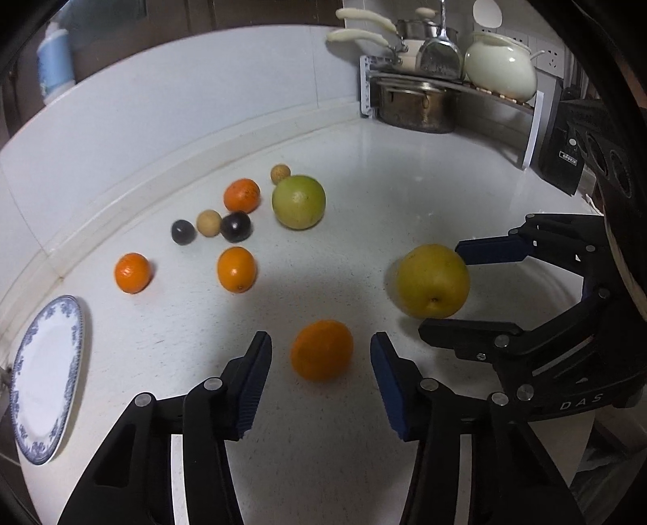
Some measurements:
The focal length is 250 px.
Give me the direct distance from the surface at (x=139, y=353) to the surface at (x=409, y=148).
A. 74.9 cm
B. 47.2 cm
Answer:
B. 47.2 cm
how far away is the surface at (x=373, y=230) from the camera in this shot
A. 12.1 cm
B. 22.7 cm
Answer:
B. 22.7 cm
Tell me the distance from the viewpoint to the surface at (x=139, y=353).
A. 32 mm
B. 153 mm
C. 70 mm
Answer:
B. 153 mm
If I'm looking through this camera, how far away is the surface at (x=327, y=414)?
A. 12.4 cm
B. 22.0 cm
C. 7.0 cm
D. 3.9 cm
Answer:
A. 12.4 cm
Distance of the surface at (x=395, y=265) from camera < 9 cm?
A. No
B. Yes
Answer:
A. No
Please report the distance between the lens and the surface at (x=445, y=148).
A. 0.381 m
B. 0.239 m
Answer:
A. 0.381 m
